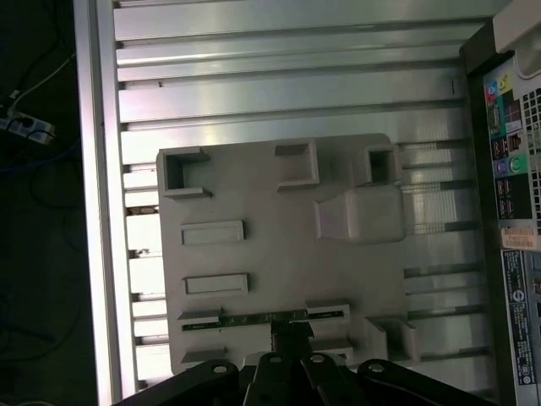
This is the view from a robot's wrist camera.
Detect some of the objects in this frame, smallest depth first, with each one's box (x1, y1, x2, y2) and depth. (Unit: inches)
gray plastic tray: [157, 134, 418, 373]; 11.9 in
white power strip: [0, 112, 55, 145]; 43.8 in

